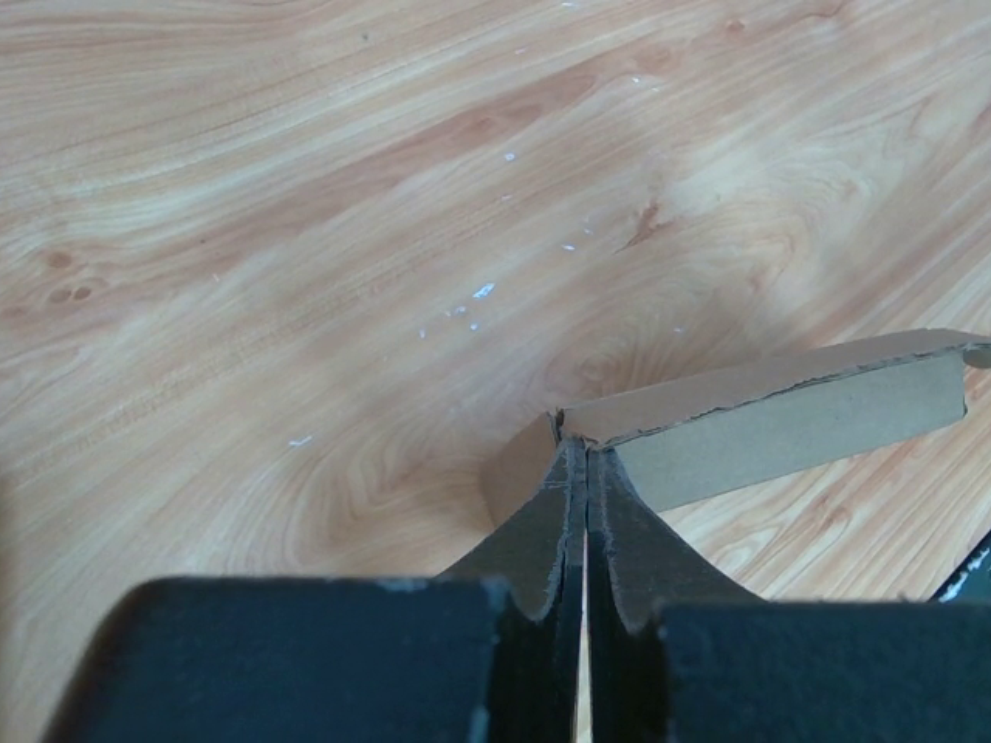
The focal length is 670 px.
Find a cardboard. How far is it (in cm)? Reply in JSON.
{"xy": [723, 429], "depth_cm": 16.0}
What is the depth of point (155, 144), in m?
0.207
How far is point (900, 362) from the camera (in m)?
0.183
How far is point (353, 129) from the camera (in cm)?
23.1
